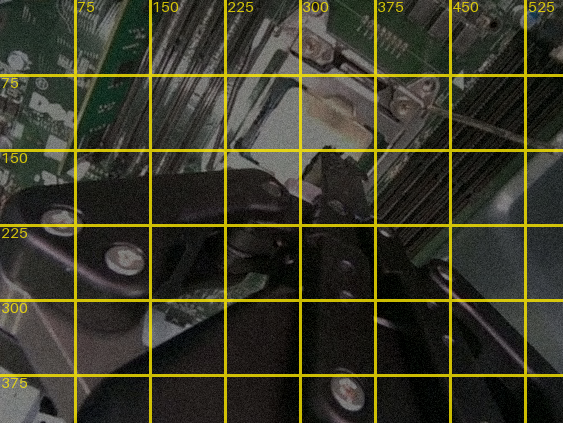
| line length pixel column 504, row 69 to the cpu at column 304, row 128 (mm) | 85 |
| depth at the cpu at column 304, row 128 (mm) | 185 |
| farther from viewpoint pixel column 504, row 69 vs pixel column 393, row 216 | pixel column 393, row 216 |
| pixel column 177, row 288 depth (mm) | 97 |
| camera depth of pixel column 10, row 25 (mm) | 175 |
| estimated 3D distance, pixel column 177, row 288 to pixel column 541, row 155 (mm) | 176 |
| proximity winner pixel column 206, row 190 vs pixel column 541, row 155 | pixel column 206, row 190 |
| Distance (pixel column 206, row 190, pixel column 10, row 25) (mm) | 136 |
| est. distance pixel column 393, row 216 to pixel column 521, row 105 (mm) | 75 |
